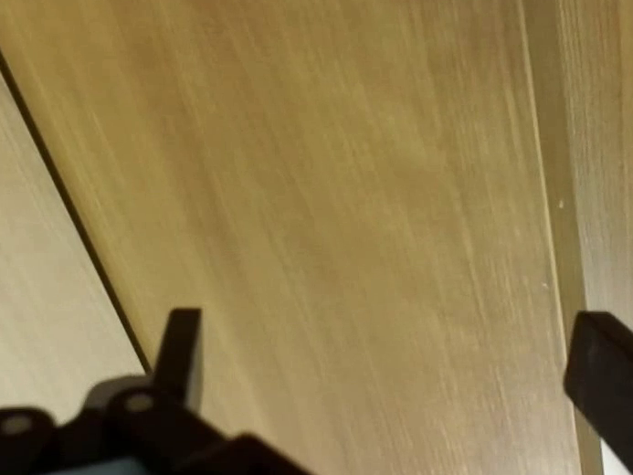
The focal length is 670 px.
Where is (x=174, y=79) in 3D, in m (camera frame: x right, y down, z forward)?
(-0.065, -0.072, 0.302)

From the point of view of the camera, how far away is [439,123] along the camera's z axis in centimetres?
21.7

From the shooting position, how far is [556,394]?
241 millimetres

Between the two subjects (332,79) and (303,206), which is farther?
(303,206)

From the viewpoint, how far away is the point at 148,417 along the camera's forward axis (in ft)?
0.348

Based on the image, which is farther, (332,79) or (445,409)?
(445,409)

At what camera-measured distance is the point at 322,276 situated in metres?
0.298

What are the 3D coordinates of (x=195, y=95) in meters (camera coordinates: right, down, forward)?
(-0.054, -0.063, 0.297)

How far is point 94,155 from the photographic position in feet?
1.275

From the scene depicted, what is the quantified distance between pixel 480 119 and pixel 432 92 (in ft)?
0.058

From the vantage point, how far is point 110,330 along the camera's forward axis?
476 mm

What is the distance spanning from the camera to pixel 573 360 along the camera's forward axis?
6.42 inches

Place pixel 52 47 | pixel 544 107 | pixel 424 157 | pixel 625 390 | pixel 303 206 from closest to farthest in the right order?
1. pixel 625 390
2. pixel 544 107
3. pixel 424 157
4. pixel 303 206
5. pixel 52 47

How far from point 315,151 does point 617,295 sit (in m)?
0.425

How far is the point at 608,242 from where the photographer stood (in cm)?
56.9

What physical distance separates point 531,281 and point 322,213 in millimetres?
89

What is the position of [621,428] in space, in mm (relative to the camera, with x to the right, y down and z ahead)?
(62, 39, 141)

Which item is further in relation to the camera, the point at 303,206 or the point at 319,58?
the point at 303,206

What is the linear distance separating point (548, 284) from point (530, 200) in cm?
3.0

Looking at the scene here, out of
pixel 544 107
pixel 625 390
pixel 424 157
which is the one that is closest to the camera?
pixel 625 390

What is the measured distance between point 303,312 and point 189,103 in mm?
112

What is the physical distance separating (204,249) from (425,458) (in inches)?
6.06

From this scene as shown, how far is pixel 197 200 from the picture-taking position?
33.9 cm
